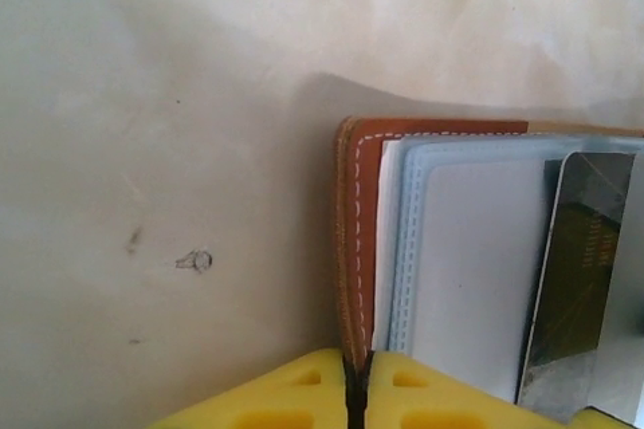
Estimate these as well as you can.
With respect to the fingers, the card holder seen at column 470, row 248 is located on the right.
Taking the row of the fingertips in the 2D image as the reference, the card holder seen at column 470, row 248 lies above it.
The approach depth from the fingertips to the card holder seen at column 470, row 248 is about 0.018 m.
